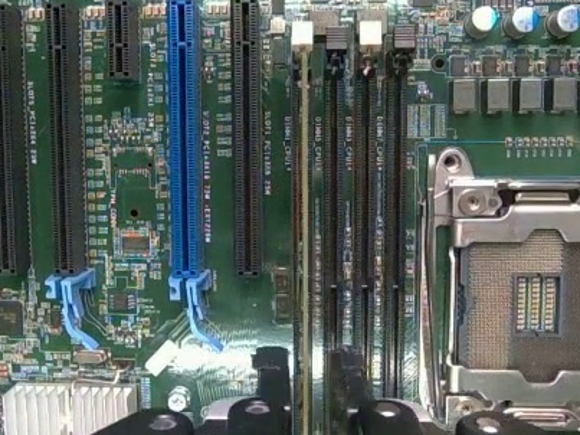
Query: What is the distance between the silver processor socket located at (534, 307) and the green motherboard located at (141, 199), measured point to point, in inches? Use a full sentence.
Result: Measured in 3D, the distance from the silver processor socket located at (534, 307) to the green motherboard located at (141, 199) is 5.4 inches.
Query: Report the depth value at the green motherboard located at (141, 199). Report lengths in inches. Use a full sentence.
Result: The green motherboard located at (141, 199) sits 7.6 inches from the camera.
Query: Length of the straight line joining the ram located at (304, 257) and the point at (32, 431), in inches? Use a full sentence.
Result: A string stretched from the ram located at (304, 257) to the point at (32, 431) would measure 4.3 inches.
Query: distance from camera to the point at (48, 200), in inches? Use a full sentence.
Result: From the lens, the point at (48, 200) is about 7.6 inches away.
Query: Work out how far the point at (182, 317) is from the point at (226, 221). Report lengths in inches. Use a full sentence.
Result: Measured in 3D, the distance from the point at (182, 317) to the point at (226, 221) is 1.5 inches.
Query: Estimate how far from the lens the silver processor socket located at (534, 307) is. Report lengths in inches. Use a full sentence.
Result: In this image, the depth of the silver processor socket located at (534, 307) is roughly 7.6 inches.
